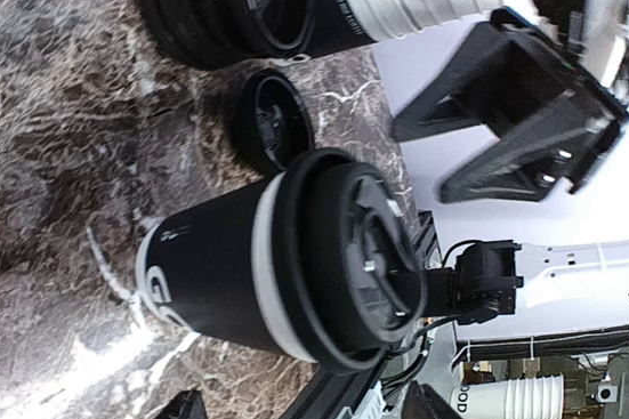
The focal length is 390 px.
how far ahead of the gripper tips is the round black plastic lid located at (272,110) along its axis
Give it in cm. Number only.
24.9
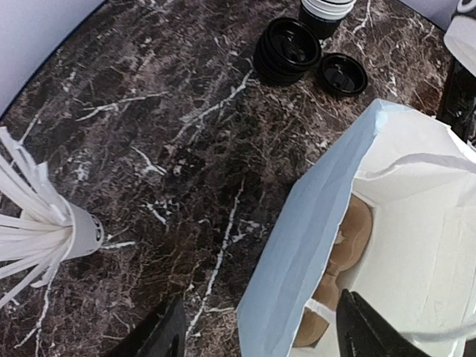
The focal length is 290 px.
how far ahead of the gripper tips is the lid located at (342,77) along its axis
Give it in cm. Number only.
42.1
